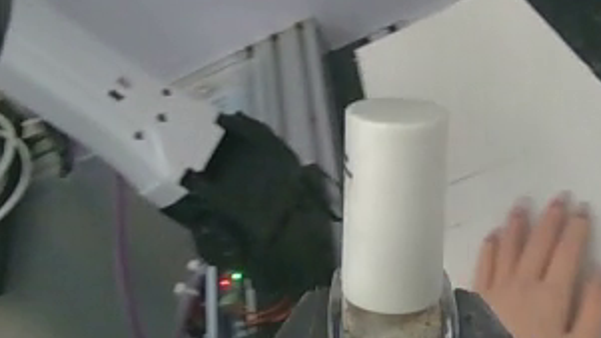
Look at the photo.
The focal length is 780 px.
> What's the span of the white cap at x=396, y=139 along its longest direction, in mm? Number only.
33
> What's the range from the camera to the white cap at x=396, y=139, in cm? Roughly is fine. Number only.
11
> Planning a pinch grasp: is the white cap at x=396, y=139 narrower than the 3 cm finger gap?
yes
